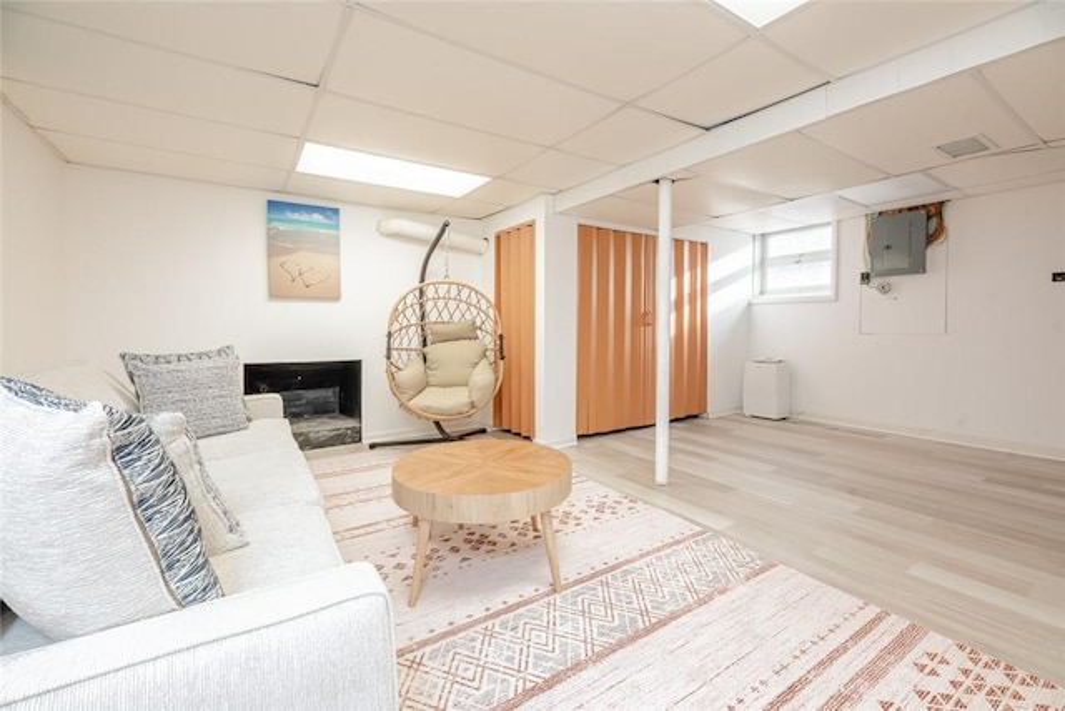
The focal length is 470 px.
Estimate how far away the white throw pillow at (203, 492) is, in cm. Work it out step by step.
Edge pixels: (160, 412), (229, 551)
Physical span ≈ 41.9 cm
Span in the image = √((229 - 160)² + (551 - 412)²) = 155 px
Depth = focal length · physical span / span in the image = 470 · 41.9 / 155 = 127.1 cm
